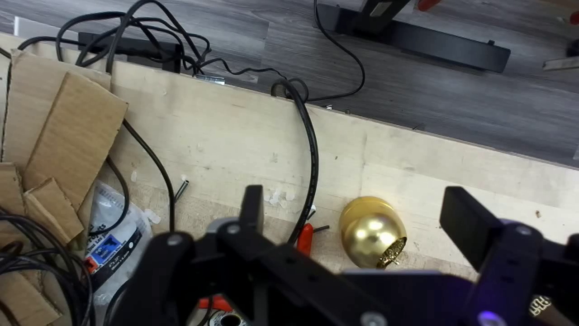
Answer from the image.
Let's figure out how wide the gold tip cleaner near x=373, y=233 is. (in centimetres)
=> About 6.5 cm.
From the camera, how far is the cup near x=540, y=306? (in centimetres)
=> Roughly 35.4 cm from the viewpoint.
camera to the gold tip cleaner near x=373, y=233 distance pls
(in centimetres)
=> Roughly 31.9 cm from the viewpoint.
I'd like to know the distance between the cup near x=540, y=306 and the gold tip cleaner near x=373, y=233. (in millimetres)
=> Around 208 mm.
